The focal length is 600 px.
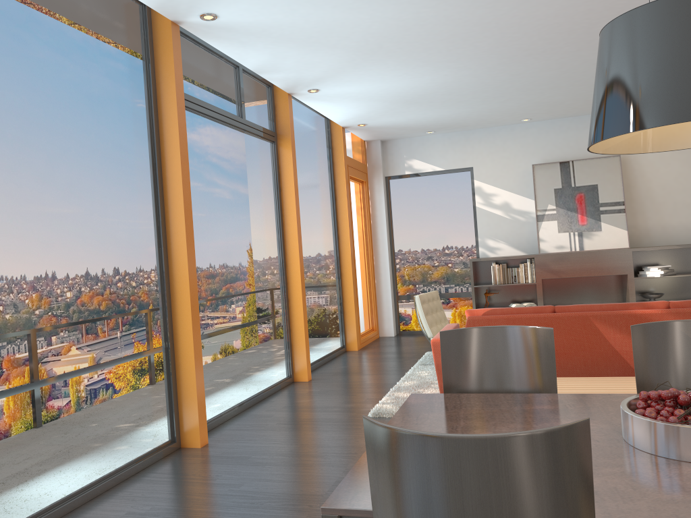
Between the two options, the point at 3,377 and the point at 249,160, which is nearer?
the point at 3,377

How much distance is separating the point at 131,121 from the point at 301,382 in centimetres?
340

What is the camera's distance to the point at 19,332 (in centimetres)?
316

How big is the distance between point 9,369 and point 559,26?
15.7 ft

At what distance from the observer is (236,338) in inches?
214

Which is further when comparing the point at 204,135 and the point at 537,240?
the point at 537,240

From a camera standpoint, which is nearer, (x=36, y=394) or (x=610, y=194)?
(x=36, y=394)

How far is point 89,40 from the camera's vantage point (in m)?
3.83

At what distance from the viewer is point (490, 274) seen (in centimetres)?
907

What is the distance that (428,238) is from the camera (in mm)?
9570

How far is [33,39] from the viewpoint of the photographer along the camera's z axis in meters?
3.38

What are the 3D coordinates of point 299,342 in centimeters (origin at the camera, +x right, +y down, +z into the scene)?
(-50, 97, 651)

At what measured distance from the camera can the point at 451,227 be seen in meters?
9.46

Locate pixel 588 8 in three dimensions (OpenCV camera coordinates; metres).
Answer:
(1.92, -1.94, 4.73)

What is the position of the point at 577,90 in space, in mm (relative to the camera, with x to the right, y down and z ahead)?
(2828, -1990, 7300)

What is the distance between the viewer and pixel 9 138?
3.18 meters

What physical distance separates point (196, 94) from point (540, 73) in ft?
12.1

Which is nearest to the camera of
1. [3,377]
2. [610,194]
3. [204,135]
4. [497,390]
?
[497,390]

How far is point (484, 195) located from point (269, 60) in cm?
482

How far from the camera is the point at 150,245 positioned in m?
4.29

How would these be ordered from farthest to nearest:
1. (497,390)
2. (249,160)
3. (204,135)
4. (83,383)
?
(249,160) > (204,135) > (83,383) > (497,390)

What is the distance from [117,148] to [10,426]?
186 centimetres

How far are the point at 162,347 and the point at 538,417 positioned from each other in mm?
3015
